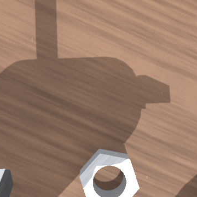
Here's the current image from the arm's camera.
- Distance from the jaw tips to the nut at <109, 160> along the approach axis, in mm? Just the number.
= 73
